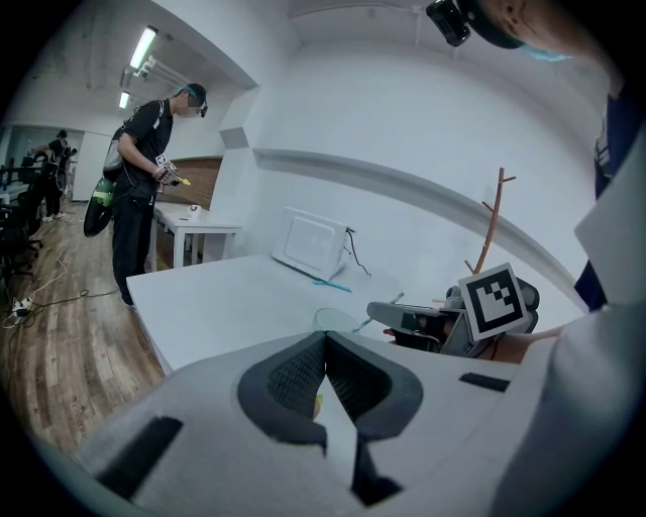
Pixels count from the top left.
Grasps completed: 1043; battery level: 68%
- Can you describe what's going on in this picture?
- In a white-walled room, a gripper points over a white table with another gripper bearing a square marker at the right, while a person in dark clothes and a cap stands further back on the left holding a device.
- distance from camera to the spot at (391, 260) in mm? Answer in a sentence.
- That's 1073 mm.
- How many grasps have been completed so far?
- So far, 1043 grasps have been completed.
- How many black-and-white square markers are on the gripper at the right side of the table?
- There is one square marker on it.
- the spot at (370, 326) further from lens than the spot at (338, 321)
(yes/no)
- Yes
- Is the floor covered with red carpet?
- No, the floor has a wood-plank look.
